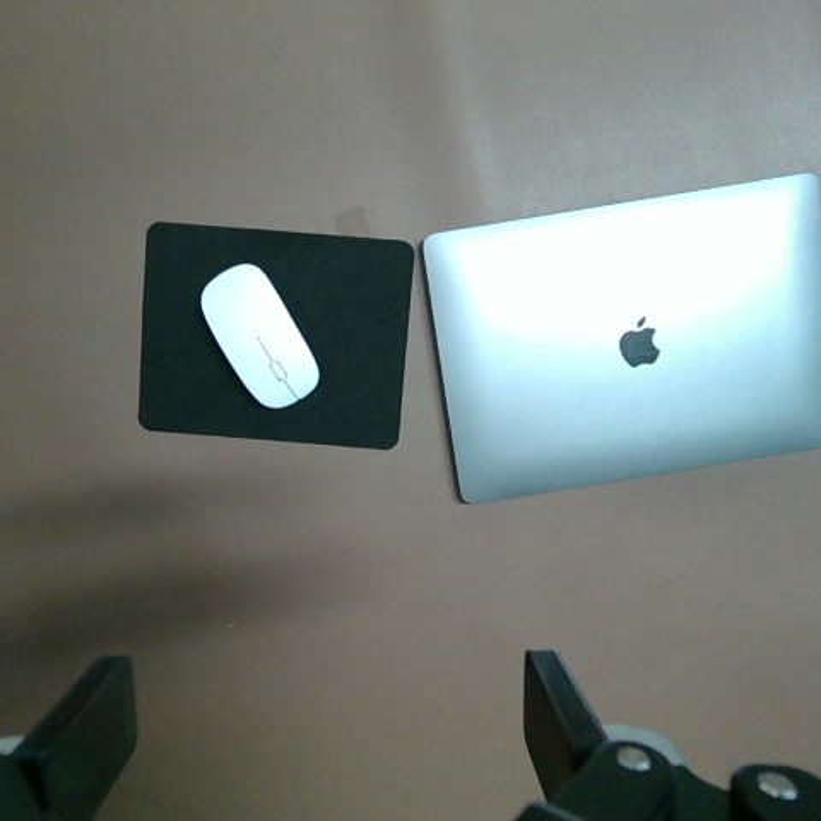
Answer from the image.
**Question:** How much should the end effector move right or left, up or down, and forward or back to get to the laptop at (630,341)?
**Answer:** Relative to the jaws and in their own frame, the laptop at (630,341) is 20.6 cm right, 9.1 cm up and 35.3 cm forward.

